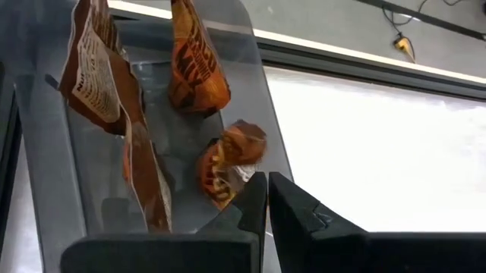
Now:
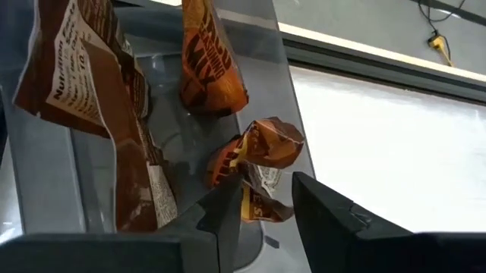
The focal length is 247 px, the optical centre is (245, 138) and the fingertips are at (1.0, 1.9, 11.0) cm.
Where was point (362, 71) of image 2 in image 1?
[332, 69]
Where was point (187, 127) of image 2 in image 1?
[177, 127]
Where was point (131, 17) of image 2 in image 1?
[124, 29]
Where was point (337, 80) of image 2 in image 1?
[310, 78]
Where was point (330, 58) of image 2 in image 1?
[303, 58]
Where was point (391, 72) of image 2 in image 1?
[359, 69]
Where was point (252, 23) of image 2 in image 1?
[233, 30]
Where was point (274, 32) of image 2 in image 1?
[250, 38]
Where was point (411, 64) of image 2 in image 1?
[379, 62]
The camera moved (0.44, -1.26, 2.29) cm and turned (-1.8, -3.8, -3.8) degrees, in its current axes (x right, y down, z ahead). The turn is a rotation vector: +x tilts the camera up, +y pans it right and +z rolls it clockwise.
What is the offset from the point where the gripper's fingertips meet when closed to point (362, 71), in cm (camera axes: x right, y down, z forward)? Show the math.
Match in image 1: (332, 69)
Lens distortion: small
Without the rotation = (332, 69) rotated by (1.8, 3.8, 3.8) degrees = (357, 65)
Disparity in y = 65 − 71 = -6 px, too small to triangulate
Depth ≈ 24.8 cm
Right of the camera ≈ 11.9 cm
Down from the camera ≈ -6.8 cm
From the fingertips = (right, down, depth) − fingertips = (11.9, -6.8, 24.8) − (1.0, 1.9, 11.0) = (10.9, -8.7, 13.8) cm
Between the fingers? no
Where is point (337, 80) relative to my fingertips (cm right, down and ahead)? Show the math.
Match in image 1: (310, 78)
Lens distortion: small
Without the rotation = (310, 78) rotated by (1.8, 3.8, 3.8) degrees = (333, 74)
Disparity in y = 74 − 80 = -6 px, too small to triangulate
Depth ≈ 24.6 cm
Right of the camera = (x − centre x) × depth / focal length = (337 − 245) × 24.6 / 247 = 9.2 cm
Down from the camera = (y − centre y) × depth / focal length = (80 − 138) × 24.6 / 247 = -5.8 cm
From the fingertips = (right, down, depth) − fingertips = (9.2, -5.8, 24.6) − (1.0, 1.9, 11.0) = (8.2, -7.7, 13.6) cm
Between the fingers? no
